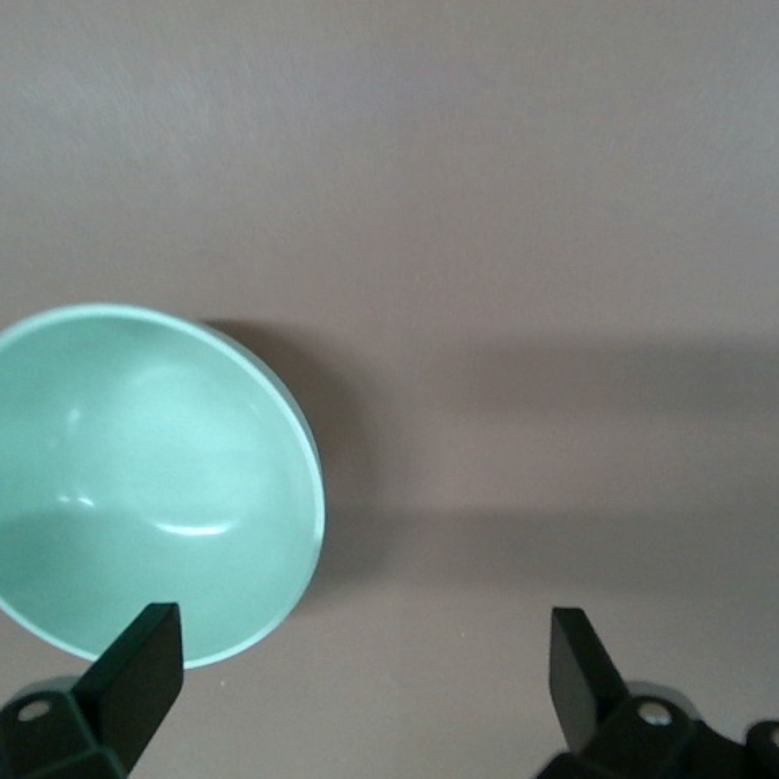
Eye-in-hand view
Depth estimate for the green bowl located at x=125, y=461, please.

26.7 centimetres

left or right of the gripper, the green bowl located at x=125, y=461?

Left

